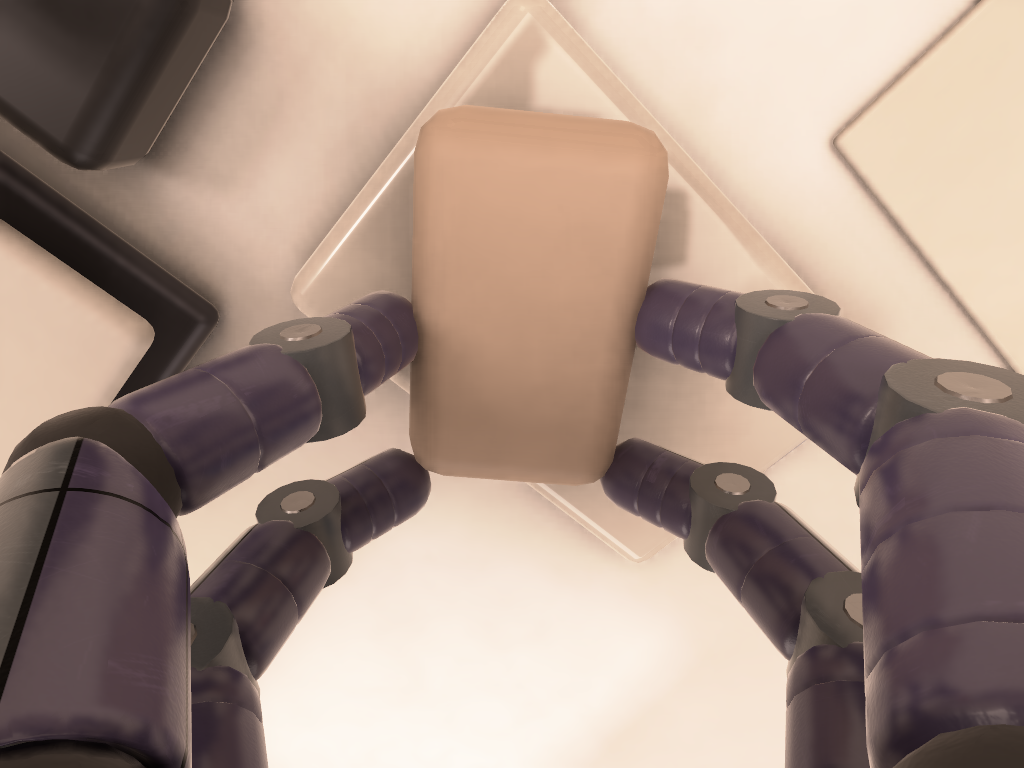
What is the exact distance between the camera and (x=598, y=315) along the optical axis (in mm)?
131

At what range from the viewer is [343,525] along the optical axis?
0.141 metres

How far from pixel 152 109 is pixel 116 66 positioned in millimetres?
15

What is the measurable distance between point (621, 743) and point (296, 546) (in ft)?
0.772

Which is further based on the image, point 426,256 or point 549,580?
point 549,580

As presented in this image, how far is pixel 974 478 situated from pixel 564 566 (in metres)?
0.190

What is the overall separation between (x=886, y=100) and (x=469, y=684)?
0.270 m

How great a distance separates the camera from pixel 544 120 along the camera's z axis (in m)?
0.119

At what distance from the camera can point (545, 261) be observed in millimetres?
126

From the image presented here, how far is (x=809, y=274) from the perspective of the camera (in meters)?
0.186

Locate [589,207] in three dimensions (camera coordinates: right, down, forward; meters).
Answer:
(0.016, -0.036, 0.121)

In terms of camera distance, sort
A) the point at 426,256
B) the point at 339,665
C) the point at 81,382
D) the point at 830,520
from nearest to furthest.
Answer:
the point at 426,256
the point at 81,382
the point at 830,520
the point at 339,665

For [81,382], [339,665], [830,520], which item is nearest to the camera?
[81,382]

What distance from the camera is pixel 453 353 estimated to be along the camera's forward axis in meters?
0.135

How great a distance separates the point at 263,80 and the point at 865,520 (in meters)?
0.175

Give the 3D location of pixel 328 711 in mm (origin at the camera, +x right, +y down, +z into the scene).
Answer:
(-87, 155, 279)

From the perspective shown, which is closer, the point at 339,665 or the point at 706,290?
the point at 706,290

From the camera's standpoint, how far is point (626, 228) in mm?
123

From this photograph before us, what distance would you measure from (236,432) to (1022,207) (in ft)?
0.711

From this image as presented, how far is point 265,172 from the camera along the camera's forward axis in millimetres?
174

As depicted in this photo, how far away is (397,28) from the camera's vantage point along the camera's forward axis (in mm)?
158

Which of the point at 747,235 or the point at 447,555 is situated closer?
the point at 747,235

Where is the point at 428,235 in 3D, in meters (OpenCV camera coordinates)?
(-0.018, -0.031, 0.125)
